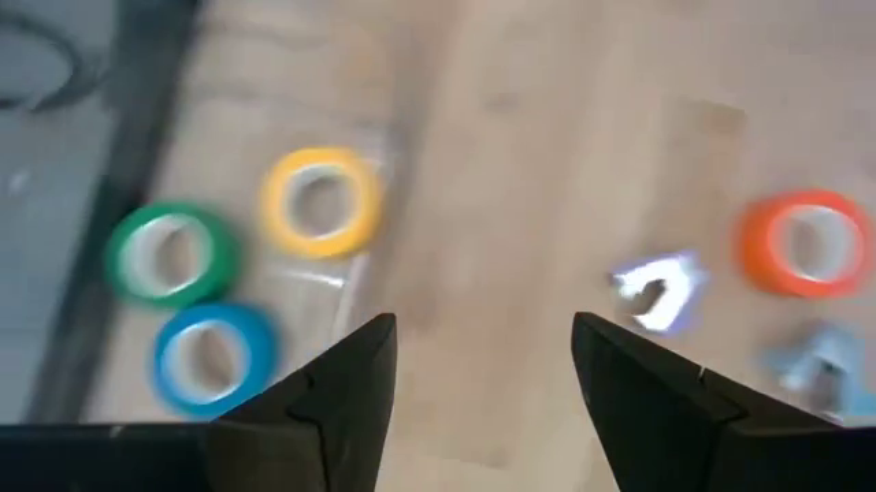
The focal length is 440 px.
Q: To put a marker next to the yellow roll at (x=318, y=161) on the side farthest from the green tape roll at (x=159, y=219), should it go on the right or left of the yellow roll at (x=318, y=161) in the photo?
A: Right
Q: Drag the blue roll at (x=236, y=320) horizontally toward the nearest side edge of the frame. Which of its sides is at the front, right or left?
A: Left
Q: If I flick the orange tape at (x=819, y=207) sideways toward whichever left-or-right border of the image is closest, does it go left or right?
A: Right
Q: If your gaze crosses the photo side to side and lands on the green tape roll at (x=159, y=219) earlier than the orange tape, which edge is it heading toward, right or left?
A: Right
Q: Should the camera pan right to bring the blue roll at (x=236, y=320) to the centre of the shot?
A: No
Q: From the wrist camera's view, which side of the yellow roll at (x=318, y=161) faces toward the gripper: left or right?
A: Right
